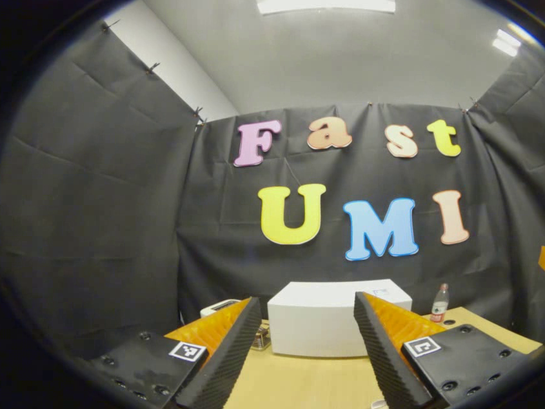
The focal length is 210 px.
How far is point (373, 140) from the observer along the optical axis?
3.399 ft

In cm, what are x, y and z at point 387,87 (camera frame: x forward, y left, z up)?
(195.0, -141.2, 174.3)

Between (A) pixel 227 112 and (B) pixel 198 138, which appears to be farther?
(A) pixel 227 112

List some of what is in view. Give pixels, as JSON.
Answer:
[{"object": "pale wooden table", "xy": [300, 387]}]

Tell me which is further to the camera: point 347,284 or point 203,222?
point 203,222

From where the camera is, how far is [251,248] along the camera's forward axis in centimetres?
102.3

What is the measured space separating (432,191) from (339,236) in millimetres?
590

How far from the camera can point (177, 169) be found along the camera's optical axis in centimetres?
117.6

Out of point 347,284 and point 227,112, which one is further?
point 227,112

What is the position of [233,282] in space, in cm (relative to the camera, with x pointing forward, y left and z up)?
(99.9, 21.4, -46.2)

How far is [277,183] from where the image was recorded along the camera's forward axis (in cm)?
111.5

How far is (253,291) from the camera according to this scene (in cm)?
96.6

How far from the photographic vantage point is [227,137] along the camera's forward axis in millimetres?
1323

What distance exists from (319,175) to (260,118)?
26.46 inches

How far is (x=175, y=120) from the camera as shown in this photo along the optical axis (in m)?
1.178

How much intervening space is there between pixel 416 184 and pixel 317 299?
84.1 centimetres

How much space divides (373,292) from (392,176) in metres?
0.703

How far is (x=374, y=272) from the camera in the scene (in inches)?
33.24
